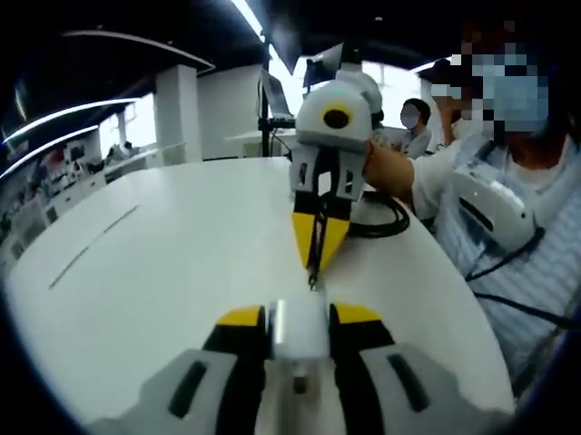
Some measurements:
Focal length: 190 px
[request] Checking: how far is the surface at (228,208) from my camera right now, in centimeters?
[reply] 31.7 centimeters
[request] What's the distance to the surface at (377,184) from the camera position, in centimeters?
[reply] 34.3 centimeters
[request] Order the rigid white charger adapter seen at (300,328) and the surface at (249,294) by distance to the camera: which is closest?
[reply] the rigid white charger adapter seen at (300,328)
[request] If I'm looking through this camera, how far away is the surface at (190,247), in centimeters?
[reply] 21.8 centimeters
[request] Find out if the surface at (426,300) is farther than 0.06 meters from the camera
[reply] yes
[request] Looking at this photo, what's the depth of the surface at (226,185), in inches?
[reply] 16.9 inches
